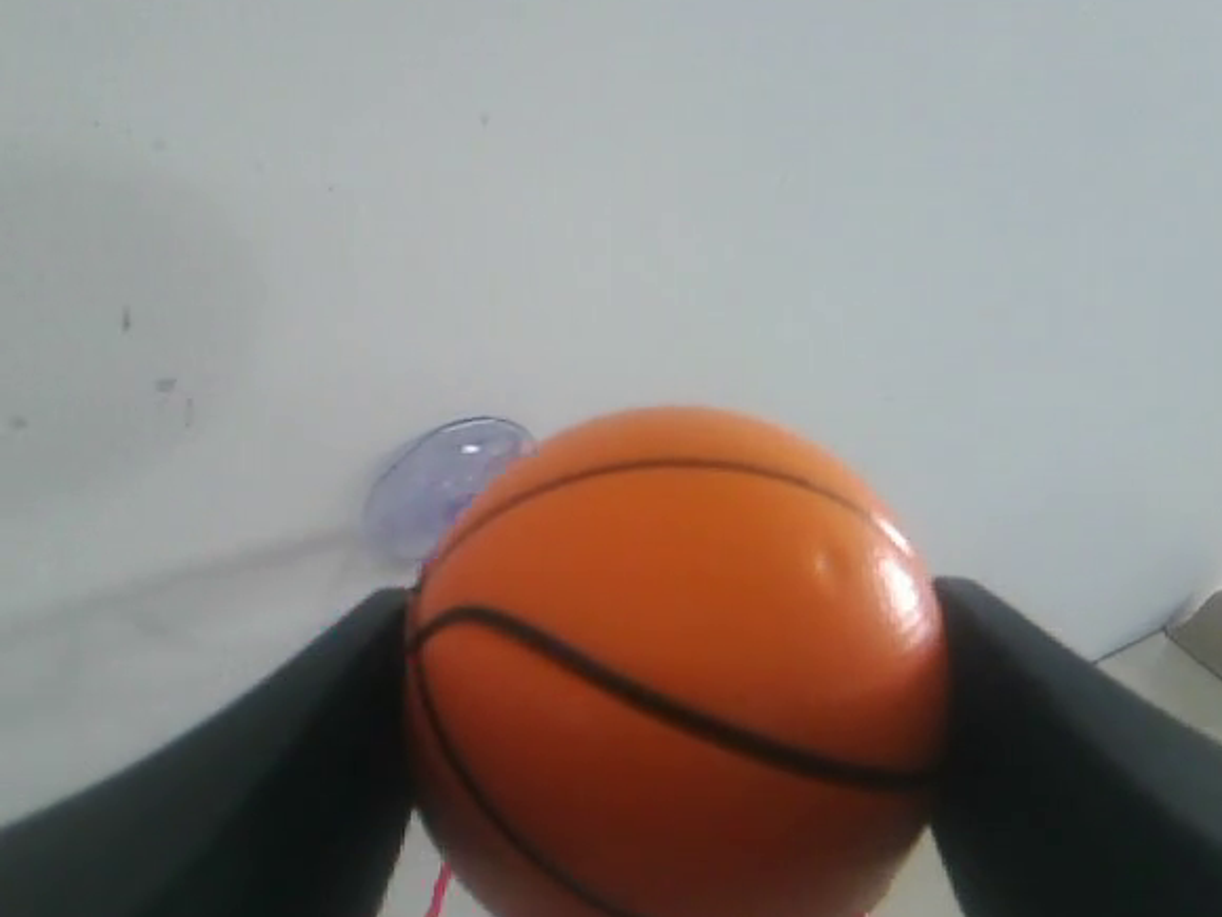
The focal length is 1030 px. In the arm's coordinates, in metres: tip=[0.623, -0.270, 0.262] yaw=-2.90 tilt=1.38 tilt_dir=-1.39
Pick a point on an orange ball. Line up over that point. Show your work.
Orange ball: pixel (675, 686)
Spot straight below the gripper: (684, 704)
Offset right in the image ~ -0.007 m
Offset up in the image ~ -0.017 m
Image right, in the arm's axes = (cos(yaw), sin(yaw)) = (cos(-2.90), sin(-2.90)) = (-0.971, -0.239)
Image up, in the arm's axes = (-sin(yaw), cos(yaw)) = (0.239, -0.971)
Move = offset right * image right + offset up * image up = -0.007 * (-0.971, -0.239) + (-0.017) * (0.239, -0.971) = (0.003, 0.018) m
Target = tip + move = (0.623, -0.270) + (0.003, 0.018) = (0.626, -0.252) m
Length of the move = sqrt(0.003**2 + 0.018**2) = 0.018 m
Lined up to begin with (within 0.02 m)? 0.018 < 0.02, so yes
